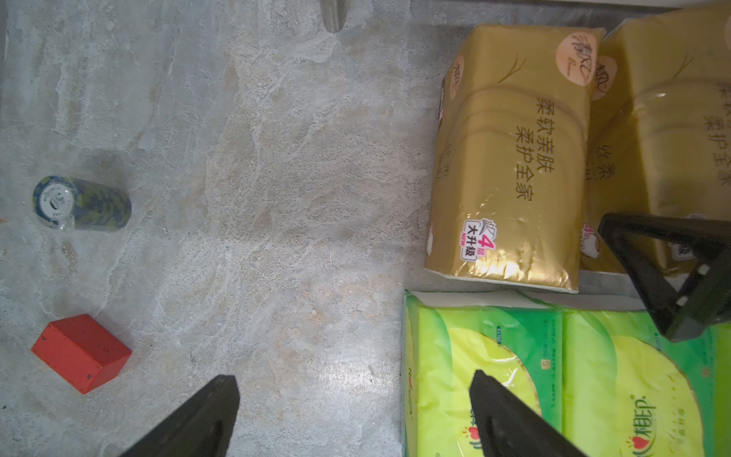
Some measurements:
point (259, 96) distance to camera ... 23.3 centimetres
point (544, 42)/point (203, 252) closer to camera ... point (544, 42)
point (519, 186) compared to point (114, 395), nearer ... point (519, 186)
